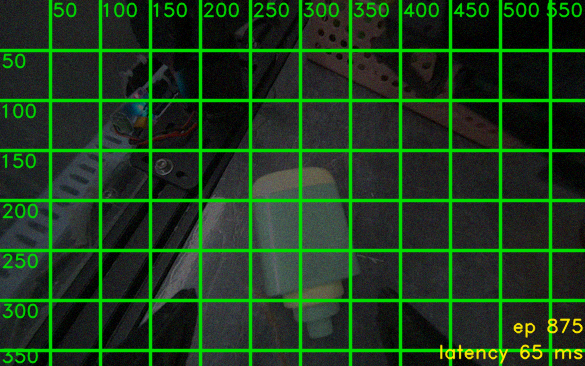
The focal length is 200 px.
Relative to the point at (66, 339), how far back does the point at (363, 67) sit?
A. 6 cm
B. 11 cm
B
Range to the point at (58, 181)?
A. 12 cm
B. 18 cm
B
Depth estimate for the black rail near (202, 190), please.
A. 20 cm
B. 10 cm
A
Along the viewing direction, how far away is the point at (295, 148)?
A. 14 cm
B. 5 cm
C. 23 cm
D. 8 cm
C
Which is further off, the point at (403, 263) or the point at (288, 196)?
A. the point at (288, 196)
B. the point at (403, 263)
B
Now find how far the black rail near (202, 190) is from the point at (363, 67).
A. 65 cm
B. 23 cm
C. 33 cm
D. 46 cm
B
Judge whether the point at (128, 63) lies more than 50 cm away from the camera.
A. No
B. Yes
A
